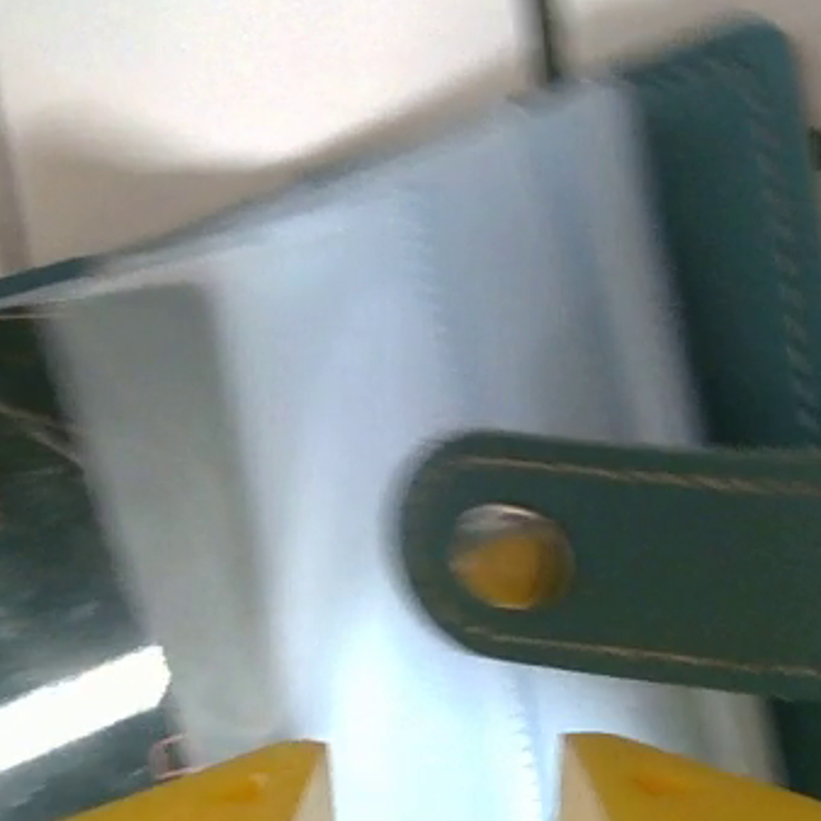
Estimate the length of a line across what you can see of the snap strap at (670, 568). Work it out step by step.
Real size ≈ 2.0 cm
Edges: (665, 681), (676, 450)
Size in pixels = √((676 - 665)² + (681 - 450)²) = 231 px
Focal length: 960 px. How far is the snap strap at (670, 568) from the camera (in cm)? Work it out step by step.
Distance from the camera = focal length · real size / size in pixels = 960 · 2.0 / 231 = 8.3 cm
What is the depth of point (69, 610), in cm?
12.0
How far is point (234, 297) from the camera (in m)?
0.115
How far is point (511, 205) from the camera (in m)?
0.096
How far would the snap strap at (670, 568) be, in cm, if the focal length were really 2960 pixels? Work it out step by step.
Distance from the camera = focal length · real size / size in pixels = 2960 · 2.0 / 231 = 25.6 cm
